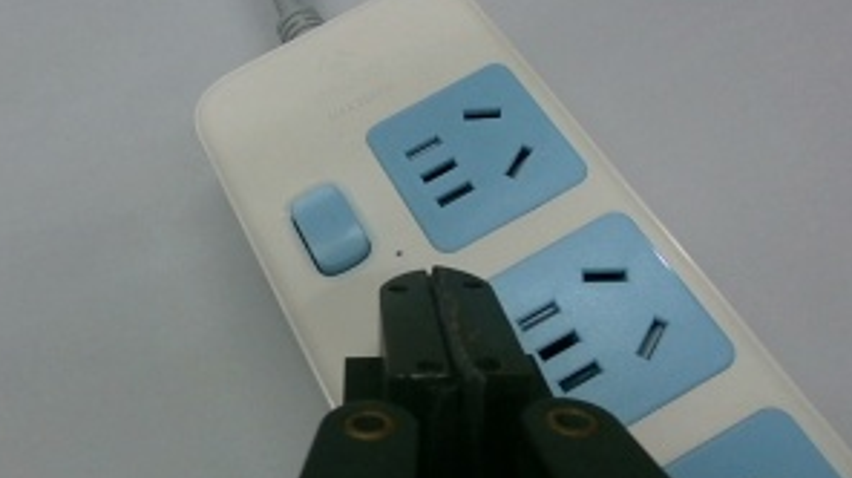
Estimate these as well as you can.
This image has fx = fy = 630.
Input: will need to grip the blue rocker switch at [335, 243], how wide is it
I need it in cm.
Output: Probably around 1.1 cm.
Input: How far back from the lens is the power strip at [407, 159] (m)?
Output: Around 0.128 m.
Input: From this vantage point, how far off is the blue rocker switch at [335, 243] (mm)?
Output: 122 mm, roughly.
